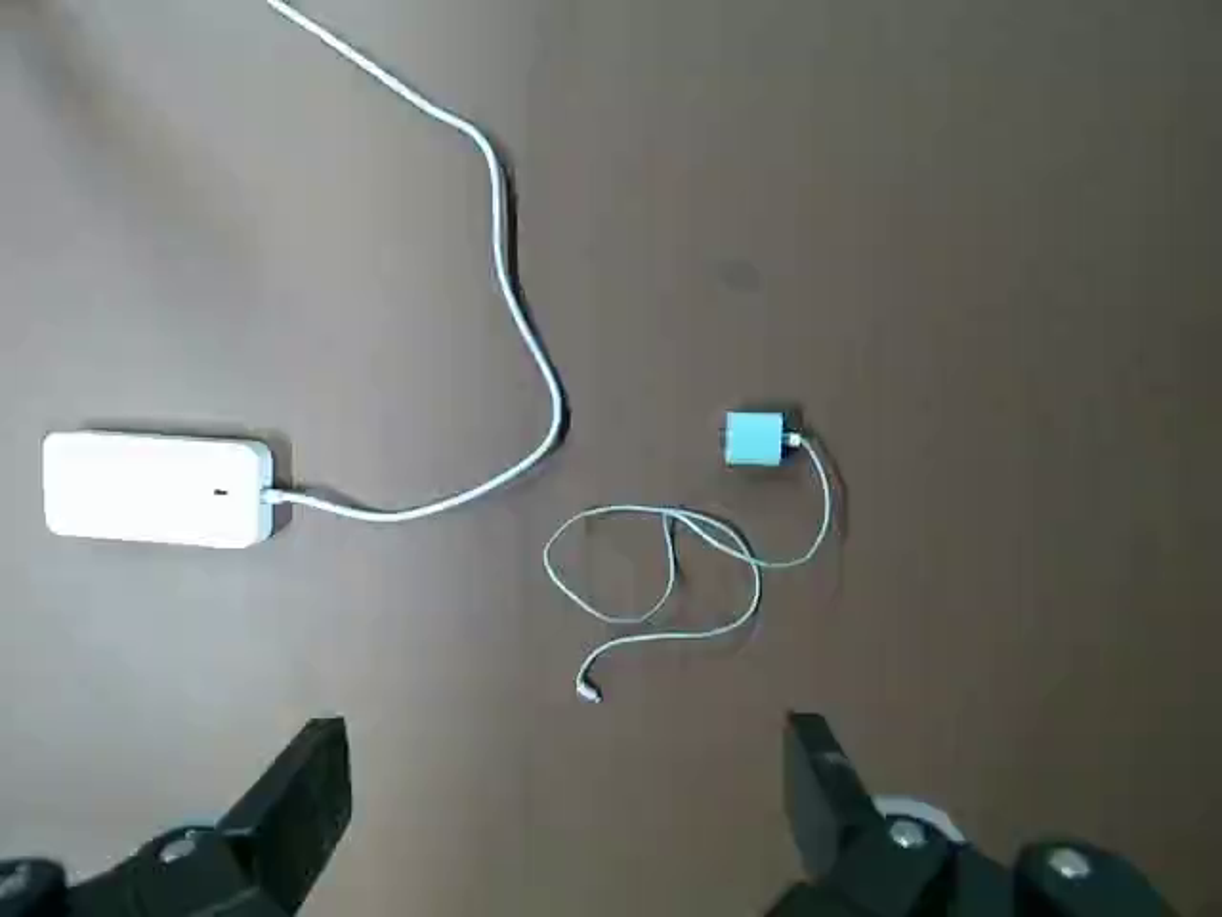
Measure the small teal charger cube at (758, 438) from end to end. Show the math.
Physical size ≈ 4.7 cm
Edges: (724, 438), (783, 438)
Apparent size = 783 − 724 = 59 px
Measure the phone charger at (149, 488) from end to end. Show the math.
Physical size ≈ 18.5 cm
Edges: (44, 482), (261, 495)
Apparent size = √((261 − 44)² + (495 − 482)²) = 217 px
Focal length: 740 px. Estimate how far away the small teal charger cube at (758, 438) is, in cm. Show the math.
Depth = focal length × physical size ÷ apparent size = 740 × 4.7 ÷ 59 = 58.9 cm
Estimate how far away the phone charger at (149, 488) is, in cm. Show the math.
Depth = focal length × physical size ÷ apparent size = 740 × 18.5 ÷ 217 = 63.1 cm
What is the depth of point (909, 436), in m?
0.611
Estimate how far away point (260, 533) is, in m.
0.616
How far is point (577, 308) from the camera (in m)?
0.609
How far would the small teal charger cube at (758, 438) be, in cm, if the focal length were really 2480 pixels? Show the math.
Depth = focal length × physical size ÷ apparent size = 2480 × 4.7 ÷ 59 = 197.6 cm
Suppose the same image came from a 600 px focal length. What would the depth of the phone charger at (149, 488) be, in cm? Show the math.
Depth = focal length × physical size ÷ apparent size = 600 × 18.5 ÷ 217 = 51.2 cm
